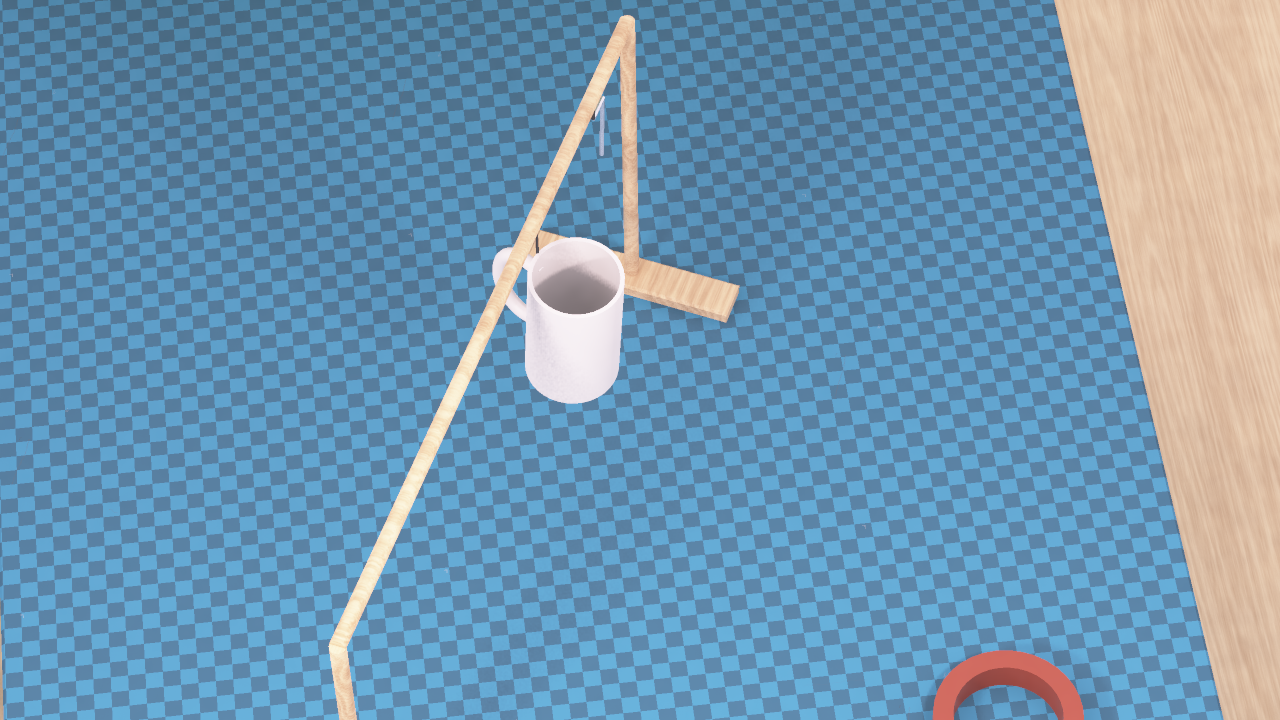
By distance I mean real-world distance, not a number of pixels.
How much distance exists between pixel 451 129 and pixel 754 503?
0.41m

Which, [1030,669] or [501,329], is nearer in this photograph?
[1030,669]

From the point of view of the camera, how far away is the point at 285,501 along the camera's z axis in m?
2.79

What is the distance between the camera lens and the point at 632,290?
2884 mm

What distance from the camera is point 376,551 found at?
7.879 ft

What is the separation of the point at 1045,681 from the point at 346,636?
1.819 feet

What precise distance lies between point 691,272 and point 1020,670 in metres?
0.42

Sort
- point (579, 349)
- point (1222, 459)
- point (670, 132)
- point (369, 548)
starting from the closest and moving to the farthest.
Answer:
1. point (579, 349)
2. point (369, 548)
3. point (670, 132)
4. point (1222, 459)

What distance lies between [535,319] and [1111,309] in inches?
20.32

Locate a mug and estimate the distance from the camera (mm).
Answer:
(570, 317), 2559 mm

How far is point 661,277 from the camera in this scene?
2887 millimetres

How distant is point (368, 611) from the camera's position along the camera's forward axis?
8.977 ft

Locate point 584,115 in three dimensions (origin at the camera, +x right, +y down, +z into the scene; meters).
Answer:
(-0.037, -0.165, 2.599)

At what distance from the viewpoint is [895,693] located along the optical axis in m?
2.69

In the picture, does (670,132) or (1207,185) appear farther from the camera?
(1207,185)

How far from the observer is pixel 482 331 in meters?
2.50

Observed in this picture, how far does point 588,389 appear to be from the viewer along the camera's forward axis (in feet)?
8.65

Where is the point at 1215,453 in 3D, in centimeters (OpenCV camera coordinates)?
(54.5, 8.9, 364.6)
